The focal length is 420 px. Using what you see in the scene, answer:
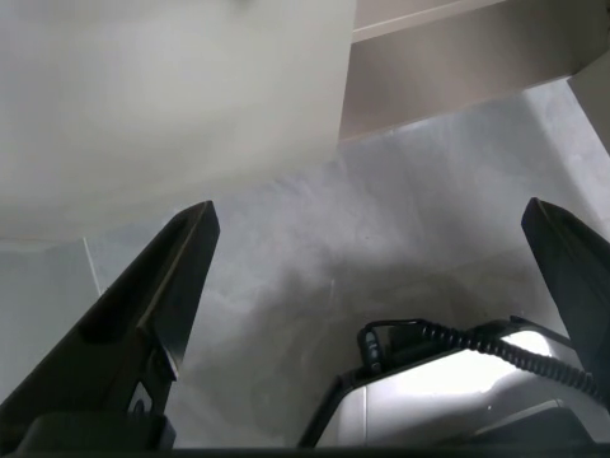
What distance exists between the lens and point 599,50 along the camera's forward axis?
0.54m

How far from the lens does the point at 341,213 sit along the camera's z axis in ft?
2.33

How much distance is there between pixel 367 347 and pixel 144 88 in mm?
402

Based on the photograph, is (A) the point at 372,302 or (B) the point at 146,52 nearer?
(B) the point at 146,52

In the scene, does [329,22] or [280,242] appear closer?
[329,22]

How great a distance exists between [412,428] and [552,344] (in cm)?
19.9

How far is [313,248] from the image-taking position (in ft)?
2.32

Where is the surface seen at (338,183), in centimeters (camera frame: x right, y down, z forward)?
(5.9, -7.8, 71.4)

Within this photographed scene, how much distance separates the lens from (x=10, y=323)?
20.57 inches

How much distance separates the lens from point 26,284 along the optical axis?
22.09 inches

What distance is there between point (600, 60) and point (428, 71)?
0.23 meters

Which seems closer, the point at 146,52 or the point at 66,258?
the point at 146,52

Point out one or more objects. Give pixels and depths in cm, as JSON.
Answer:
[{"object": "floor", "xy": [446, 166], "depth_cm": 71.4}]

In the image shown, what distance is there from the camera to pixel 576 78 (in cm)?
59.5

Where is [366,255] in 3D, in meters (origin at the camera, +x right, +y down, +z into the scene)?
(0.106, 0.045, 0.704)

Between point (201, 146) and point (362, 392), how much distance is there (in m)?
0.33

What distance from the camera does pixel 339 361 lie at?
691 mm

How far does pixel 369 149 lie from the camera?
71.8 cm
